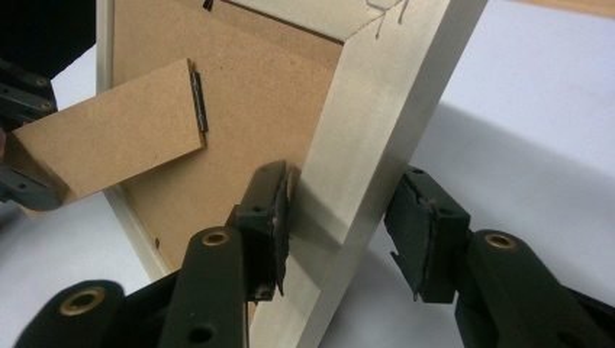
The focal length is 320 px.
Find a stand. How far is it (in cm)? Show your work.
Location: (109, 138)
Edges: (91, 98), (126, 180)
Span in pixels = √((126 − 91)² + (180 − 98)²) = 89 px
True span ≈ 5.2 cm
Depth = focal length × true span ÷ span in pixels = 320 × 5.2 ÷ 89 = 18.7 cm
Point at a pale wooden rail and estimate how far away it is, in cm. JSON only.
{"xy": [363, 166], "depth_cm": 8.0}
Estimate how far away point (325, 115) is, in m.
0.087
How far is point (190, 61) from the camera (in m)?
0.171
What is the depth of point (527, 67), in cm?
20.8
